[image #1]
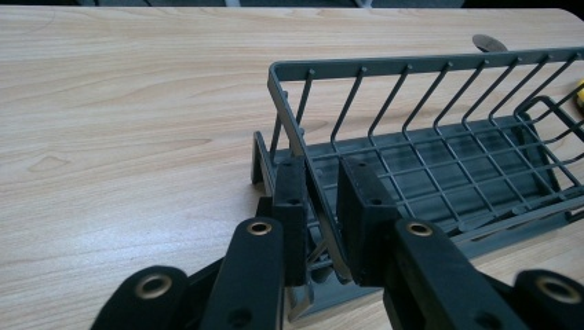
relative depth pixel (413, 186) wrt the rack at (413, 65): 4.5 cm
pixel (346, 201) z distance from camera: 8.9 cm
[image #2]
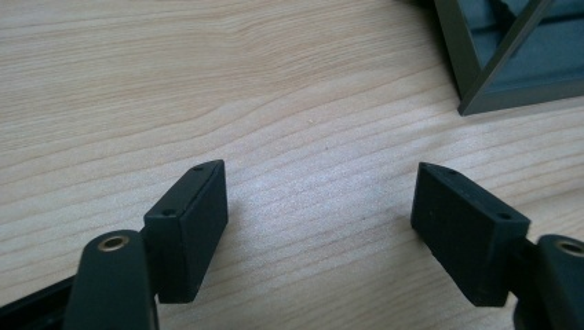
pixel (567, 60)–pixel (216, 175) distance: 15.4 cm
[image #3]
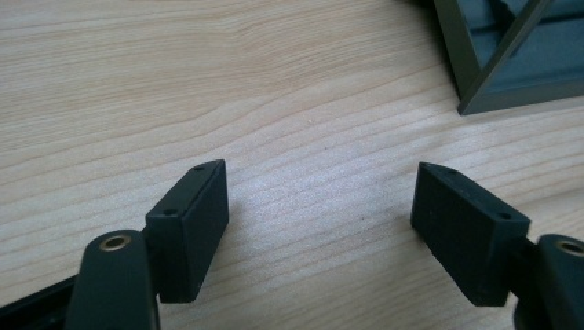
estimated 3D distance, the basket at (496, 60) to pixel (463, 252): 8.1 cm
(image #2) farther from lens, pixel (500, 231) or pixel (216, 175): pixel (216, 175)
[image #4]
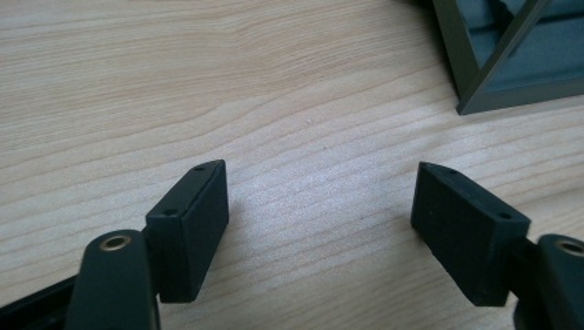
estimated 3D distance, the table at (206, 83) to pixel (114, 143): 4.8 cm
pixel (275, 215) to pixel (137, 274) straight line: 6.0 cm
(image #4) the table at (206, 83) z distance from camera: 14.1 cm
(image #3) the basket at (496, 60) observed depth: 11.0 cm
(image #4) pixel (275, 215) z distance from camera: 11.2 cm
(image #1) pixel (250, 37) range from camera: 30.2 cm
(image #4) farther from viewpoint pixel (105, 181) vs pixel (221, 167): pixel (105, 181)
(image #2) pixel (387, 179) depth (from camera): 11.9 cm
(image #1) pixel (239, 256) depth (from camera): 6.1 cm
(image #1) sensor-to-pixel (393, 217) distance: 7.6 cm
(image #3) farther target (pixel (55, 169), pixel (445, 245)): pixel (55, 169)
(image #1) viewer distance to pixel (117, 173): 19.7 cm
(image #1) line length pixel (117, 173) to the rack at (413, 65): 19.5 cm
